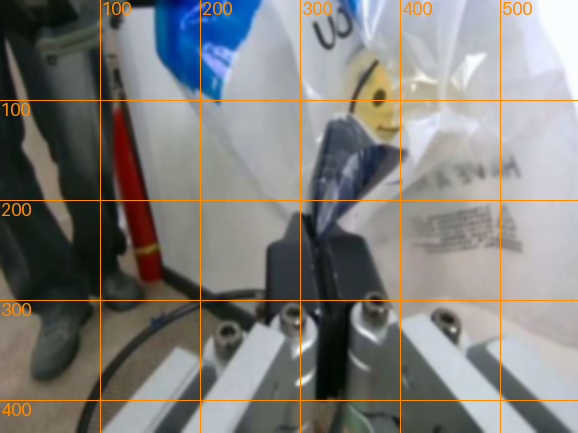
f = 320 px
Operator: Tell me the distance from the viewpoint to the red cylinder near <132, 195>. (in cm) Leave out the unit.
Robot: 97.9
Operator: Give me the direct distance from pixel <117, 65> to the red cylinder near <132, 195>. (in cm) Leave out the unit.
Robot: 28.5
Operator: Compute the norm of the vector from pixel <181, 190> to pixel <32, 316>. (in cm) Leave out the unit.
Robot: 62.6
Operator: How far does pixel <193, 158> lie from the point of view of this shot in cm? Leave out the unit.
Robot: 73.5
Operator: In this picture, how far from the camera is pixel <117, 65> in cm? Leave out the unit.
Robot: 88.3
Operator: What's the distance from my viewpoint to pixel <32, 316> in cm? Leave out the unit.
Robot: 96.5
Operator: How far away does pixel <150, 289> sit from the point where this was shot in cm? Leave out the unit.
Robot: 100.6
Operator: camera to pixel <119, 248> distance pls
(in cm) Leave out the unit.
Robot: 98.2
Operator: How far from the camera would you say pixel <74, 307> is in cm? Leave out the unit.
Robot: 84.3
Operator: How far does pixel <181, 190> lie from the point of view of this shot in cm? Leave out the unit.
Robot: 81.2
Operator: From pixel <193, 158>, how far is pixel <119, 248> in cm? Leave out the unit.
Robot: 43.4
